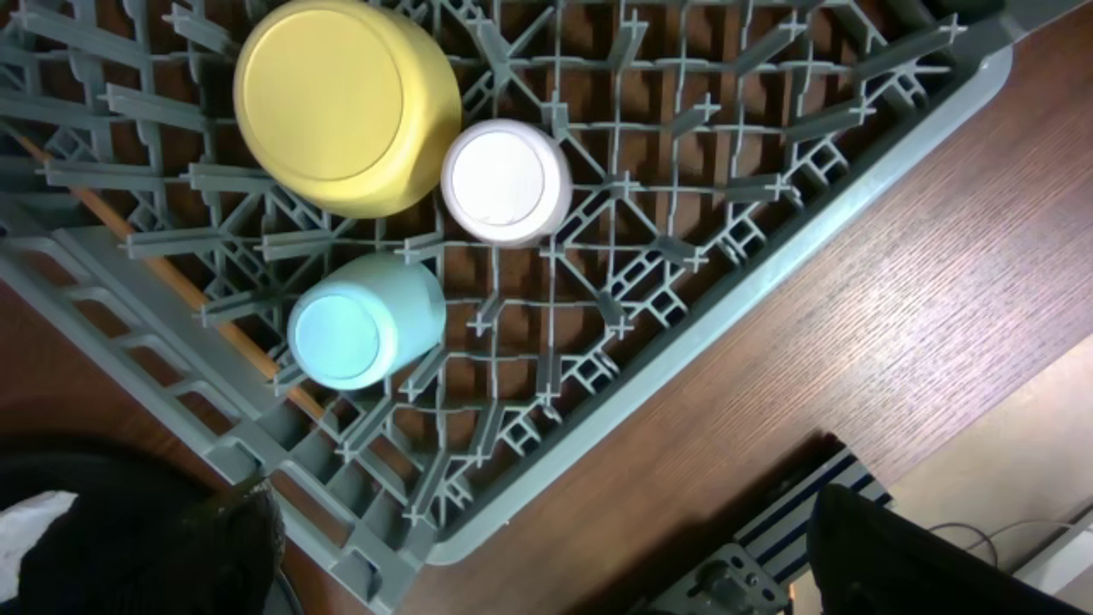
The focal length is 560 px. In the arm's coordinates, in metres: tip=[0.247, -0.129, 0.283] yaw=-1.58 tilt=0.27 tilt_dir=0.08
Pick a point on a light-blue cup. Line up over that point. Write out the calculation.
Light-blue cup: pixel (366, 322)
Spot straight below the gripper: (553, 291)
Offset right in the image ~ -0.093 m
Offset up in the image ~ -0.004 m
Image right, in the arm's axes = (cos(yaw), sin(yaw)) = (cos(-1.58), sin(-1.58)) = (-0.009, -1.000)
Image up, in the arm's axes = (-sin(yaw), cos(yaw)) = (1.000, -0.009)
Move = offset right * image right + offset up * image up = -0.093 * (-0.009, -1.000) + (-0.004) * (1.000, -0.009) = (-0.003, 0.093) m
New position = tip + move = (0.247, -0.129) + (-0.003, 0.093) = (0.244, -0.036) m
Length of the move = sqrt((-0.003)**2 + 0.093**2) = 0.093 m
Lined up already (within 0.02 m)? 0.093 >= 0.02, so no
